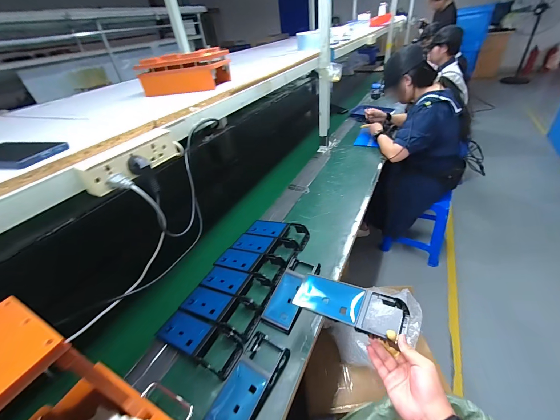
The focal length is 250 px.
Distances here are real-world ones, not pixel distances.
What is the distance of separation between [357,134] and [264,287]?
3.844ft

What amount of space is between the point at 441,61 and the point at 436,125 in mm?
1265

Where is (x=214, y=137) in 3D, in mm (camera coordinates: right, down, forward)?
(-485, -529, 1861)

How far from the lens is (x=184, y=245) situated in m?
0.561

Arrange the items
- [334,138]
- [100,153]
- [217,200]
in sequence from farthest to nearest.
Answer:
[217,200]
[334,138]
[100,153]

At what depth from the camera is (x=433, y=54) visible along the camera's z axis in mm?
2019

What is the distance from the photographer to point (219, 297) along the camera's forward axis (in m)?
0.672

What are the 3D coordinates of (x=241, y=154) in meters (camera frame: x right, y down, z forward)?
(-0.337, -0.483, 2.223)

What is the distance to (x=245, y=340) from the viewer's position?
58.1 centimetres

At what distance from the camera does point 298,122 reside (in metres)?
2.710

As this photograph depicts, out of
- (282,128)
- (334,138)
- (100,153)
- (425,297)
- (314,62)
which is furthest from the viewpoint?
(282,128)

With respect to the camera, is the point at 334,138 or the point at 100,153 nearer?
the point at 100,153

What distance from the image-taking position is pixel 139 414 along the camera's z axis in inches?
14.90

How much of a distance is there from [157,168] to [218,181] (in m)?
1.574

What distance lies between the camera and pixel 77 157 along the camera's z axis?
403 millimetres

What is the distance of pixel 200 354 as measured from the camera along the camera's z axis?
556 mm

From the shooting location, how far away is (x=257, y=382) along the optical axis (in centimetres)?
49.9

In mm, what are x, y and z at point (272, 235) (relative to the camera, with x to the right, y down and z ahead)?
(-27, 85, 831)

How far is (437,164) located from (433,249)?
566 millimetres

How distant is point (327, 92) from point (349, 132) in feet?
1.289

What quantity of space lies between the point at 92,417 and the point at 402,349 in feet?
1.621

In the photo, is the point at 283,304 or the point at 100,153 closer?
the point at 100,153
